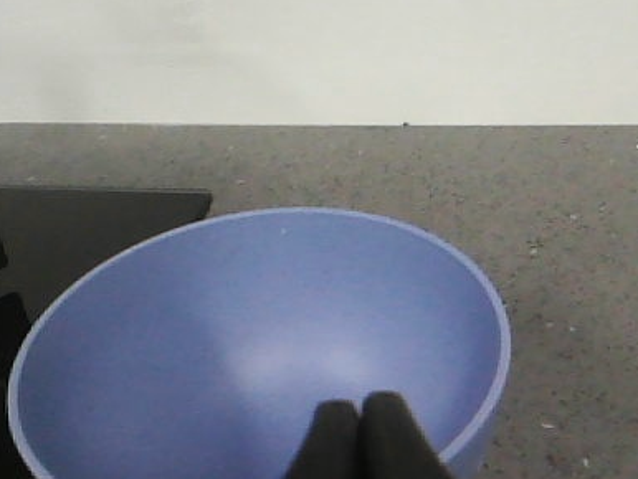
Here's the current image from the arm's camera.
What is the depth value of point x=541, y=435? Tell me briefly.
The range from the camera to point x=541, y=435 is 0.300 m.
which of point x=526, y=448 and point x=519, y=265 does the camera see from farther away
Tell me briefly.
Between point x=526, y=448 and point x=519, y=265, the one lying at greater depth is point x=519, y=265.
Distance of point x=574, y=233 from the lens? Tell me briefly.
The estimated depth of point x=574, y=233 from the camera is 0.414 m.
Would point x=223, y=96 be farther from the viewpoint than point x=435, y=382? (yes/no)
Yes.
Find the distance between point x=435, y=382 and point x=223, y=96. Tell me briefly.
Going straight from point x=435, y=382 to point x=223, y=96 covers 0.333 m.
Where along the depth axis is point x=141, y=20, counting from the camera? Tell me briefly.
In camera coordinates, point x=141, y=20 has a depth of 0.546 m.
